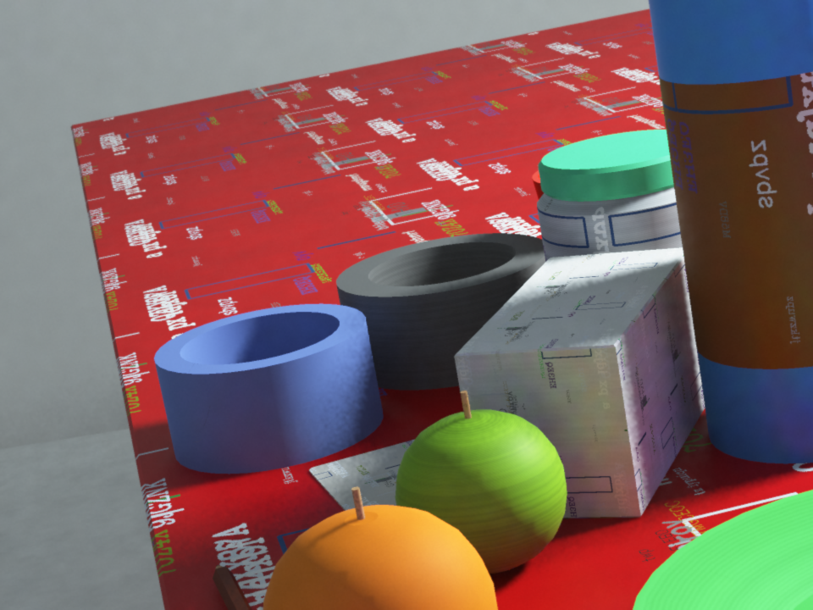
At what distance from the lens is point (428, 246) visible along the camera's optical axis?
3.357ft

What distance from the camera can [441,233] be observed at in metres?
1.254

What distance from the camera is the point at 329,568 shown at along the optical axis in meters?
0.589

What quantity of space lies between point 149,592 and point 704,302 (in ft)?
6.942

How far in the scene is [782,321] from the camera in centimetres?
75.6

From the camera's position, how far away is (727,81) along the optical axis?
73.5 cm

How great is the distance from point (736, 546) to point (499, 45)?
139.1 cm

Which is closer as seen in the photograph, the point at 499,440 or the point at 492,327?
the point at 499,440

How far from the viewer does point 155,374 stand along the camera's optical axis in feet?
3.453

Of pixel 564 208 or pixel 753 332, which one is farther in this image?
pixel 564 208

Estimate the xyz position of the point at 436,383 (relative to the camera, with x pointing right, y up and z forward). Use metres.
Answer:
(0.015, -0.038, 0.943)

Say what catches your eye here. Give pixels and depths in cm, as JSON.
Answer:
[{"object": "box", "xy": [596, 372], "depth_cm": 73.4}]

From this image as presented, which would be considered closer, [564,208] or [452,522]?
[452,522]

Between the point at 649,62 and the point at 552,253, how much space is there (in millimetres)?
898

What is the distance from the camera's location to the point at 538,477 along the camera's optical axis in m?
0.697

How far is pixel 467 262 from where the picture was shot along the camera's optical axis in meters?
1.019

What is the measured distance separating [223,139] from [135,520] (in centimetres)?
145.4

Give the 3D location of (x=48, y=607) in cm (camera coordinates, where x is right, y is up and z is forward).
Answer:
(-51.7, -43.8, 280.5)
